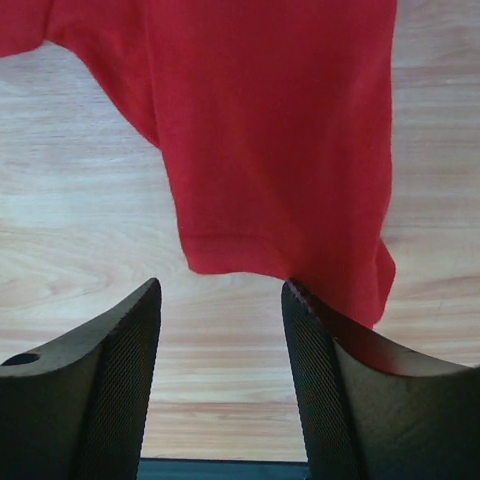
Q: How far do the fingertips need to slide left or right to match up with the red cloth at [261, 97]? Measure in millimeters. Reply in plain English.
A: Something like 13 mm right.
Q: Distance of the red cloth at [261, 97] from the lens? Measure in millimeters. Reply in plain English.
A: It's 125 mm away.
